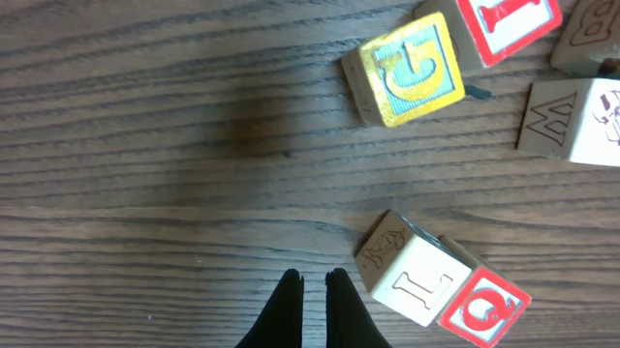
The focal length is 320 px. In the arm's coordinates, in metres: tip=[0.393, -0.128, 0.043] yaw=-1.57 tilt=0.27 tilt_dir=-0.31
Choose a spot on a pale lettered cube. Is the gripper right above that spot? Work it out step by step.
Pale lettered cube: pixel (414, 274)
Spot straight below the gripper: (300, 226)
Error right in the picture ≈ 0.042 m
Error up in the picture ≈ -0.009 m
Picture right, in the arm's axes = (cos(yaw), sin(yaw)) = (cos(-1.57), sin(-1.57)) = (0.001, -1.000)
Picture up, in the arm's axes = (-sin(yaw), cos(yaw)) = (1.000, 0.001)
Move = error right × picture right + error up × picture up = 0.042 × (0.001, -1.000) + (-0.009) × (1.000, 0.001) = (-0.009, -0.042) m
Target = tip + move = (0.393, -0.128) + (-0.009, -0.042) = (0.384, -0.170) m
Length of the move = √((-0.009)² + (-0.042)²) = 0.043 m
Lined up (within 0.02 m)? 0.043 ≥ 0.02, so no
